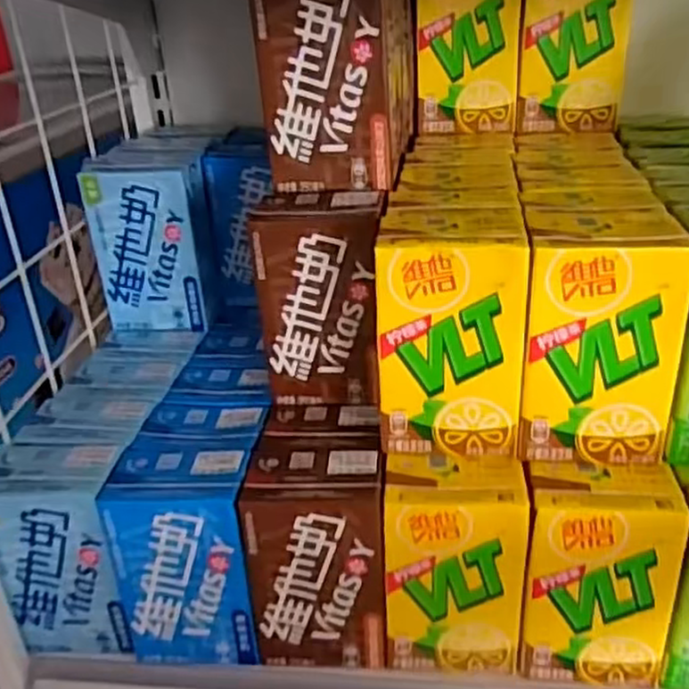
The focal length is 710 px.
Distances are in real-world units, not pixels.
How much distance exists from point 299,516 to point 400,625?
80 millimetres

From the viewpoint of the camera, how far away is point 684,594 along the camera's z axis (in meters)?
0.31

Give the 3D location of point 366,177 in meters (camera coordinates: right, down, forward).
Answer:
(0.012, -0.086, 0.365)

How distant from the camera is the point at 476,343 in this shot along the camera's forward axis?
1.011 feet

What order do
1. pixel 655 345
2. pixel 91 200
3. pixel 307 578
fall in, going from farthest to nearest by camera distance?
pixel 91 200 > pixel 307 578 > pixel 655 345

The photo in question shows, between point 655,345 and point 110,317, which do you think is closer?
point 655,345

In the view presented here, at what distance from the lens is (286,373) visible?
378 mm

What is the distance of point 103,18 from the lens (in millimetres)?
471

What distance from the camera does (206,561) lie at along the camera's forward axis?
13.25 inches

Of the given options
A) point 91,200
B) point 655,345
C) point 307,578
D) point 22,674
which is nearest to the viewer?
point 655,345

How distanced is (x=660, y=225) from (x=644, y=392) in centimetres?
7.2

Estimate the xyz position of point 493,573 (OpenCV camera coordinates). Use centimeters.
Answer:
(6.9, 10.5, 32.4)

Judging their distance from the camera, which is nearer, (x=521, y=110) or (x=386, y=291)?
(x=386, y=291)

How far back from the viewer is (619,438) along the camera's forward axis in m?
0.32

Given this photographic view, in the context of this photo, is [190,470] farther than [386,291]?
Yes

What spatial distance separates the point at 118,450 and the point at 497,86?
32.1 cm

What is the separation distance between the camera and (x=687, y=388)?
30.4cm

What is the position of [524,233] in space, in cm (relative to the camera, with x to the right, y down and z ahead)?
(7.5, -4.6, 29.4)

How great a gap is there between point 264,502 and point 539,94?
31.4cm

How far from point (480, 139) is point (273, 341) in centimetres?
20.9

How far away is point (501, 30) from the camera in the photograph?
1.447 ft

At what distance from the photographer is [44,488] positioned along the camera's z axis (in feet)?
1.11

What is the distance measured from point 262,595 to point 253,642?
0.03m
